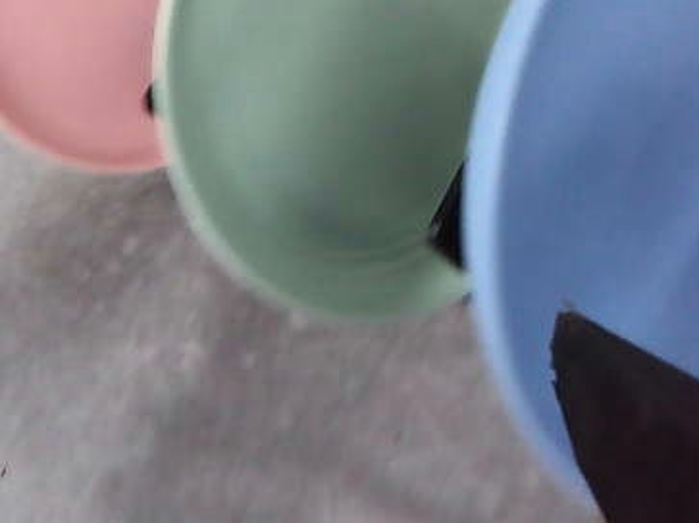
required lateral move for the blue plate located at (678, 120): right
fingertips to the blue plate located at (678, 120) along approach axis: 14.0 centimeters
